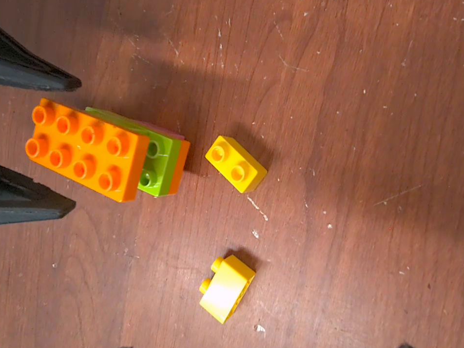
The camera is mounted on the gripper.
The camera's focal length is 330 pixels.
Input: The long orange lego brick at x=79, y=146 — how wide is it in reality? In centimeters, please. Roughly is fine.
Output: 3 centimeters.
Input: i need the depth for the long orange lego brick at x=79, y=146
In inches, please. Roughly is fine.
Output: 7 inches.
